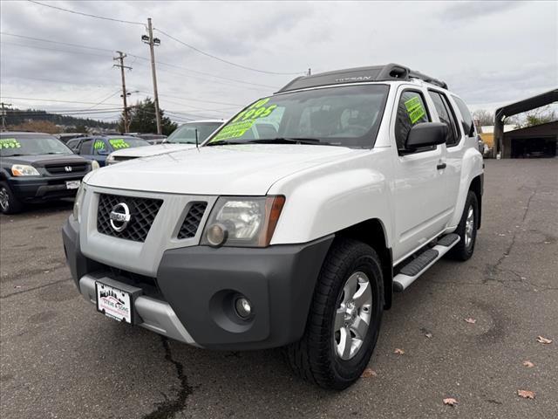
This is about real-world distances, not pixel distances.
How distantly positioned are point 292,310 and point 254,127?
1.93m

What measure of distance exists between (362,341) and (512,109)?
28786 millimetres

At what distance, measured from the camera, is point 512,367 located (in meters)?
2.55

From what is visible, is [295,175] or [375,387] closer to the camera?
[295,175]

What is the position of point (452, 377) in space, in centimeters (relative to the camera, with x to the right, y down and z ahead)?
(102, 99, 245)

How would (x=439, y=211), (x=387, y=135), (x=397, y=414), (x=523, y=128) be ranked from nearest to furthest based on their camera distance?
(x=397, y=414) → (x=387, y=135) → (x=439, y=211) → (x=523, y=128)

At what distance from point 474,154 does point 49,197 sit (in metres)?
7.48

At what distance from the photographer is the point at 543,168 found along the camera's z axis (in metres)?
18.1

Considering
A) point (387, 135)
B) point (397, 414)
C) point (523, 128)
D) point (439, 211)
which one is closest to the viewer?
point (397, 414)

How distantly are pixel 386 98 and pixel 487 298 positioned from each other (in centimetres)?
199

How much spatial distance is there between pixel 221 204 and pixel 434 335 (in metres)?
1.97

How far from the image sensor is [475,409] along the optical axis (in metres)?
2.17

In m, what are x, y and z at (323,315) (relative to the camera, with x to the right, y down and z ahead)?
(0.21, 0.50, 1.97)

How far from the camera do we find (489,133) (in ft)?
142

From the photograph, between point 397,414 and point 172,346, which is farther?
point 172,346

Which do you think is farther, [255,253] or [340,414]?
[340,414]

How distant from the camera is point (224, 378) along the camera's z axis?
2.49 metres

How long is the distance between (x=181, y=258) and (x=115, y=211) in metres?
0.57

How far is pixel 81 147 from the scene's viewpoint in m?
12.1

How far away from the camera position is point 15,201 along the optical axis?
8023 millimetres

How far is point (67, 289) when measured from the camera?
4.00 m

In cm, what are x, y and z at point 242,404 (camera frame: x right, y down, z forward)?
(-20, 105, 225)

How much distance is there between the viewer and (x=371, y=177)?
244 centimetres
